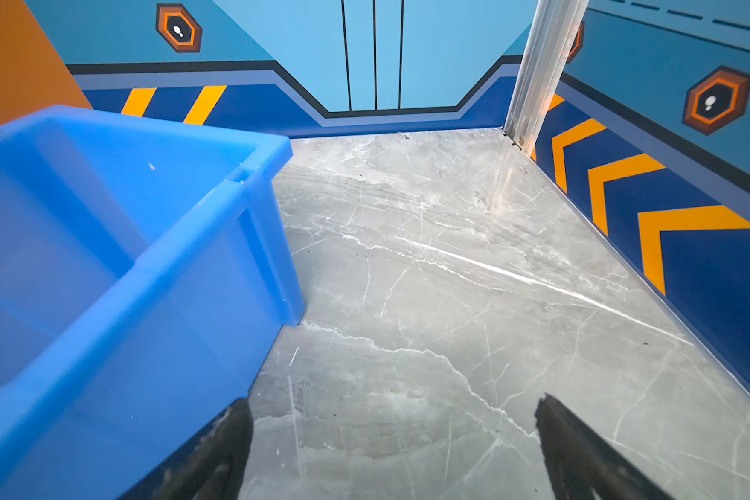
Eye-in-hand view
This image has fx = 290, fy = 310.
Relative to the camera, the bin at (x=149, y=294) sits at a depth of 8.6 cm.
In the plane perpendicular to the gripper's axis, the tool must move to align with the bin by 7.2 cm to the left and 3.7 cm up.
